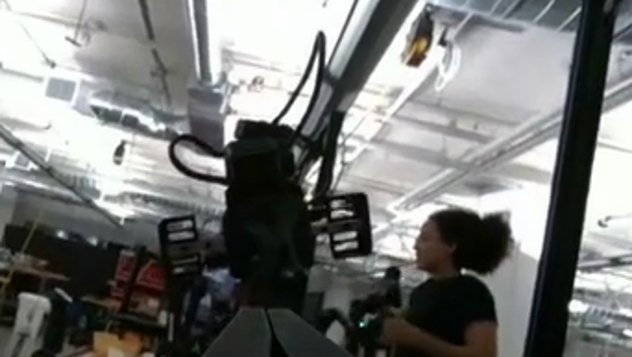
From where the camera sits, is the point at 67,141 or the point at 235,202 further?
the point at 67,141

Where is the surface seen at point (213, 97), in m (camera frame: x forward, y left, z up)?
(4.798, 0.831, 0.648)

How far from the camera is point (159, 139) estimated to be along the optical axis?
5.76m

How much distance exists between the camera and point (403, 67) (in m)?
4.20

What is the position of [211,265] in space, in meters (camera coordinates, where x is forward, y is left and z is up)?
(0.514, 0.092, -0.076)

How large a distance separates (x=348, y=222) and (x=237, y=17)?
3.72 meters

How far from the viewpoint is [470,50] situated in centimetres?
402.5

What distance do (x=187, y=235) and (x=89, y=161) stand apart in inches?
217.38

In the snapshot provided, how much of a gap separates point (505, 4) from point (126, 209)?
4.07 m

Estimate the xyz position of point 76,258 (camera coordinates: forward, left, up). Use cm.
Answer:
(532.0, 224.6, -73.9)

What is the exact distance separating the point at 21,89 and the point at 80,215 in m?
1.33

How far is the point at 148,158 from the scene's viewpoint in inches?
225.57

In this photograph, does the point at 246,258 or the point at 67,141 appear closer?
the point at 246,258

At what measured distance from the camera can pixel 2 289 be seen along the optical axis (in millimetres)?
5089

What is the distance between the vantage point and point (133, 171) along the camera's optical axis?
5.69 m

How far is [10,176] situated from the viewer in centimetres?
548.0

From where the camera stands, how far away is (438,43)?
12.848 ft

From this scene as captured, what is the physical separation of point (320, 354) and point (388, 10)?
2.38 m

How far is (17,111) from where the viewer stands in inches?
216.02

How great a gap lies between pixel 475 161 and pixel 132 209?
313.1cm
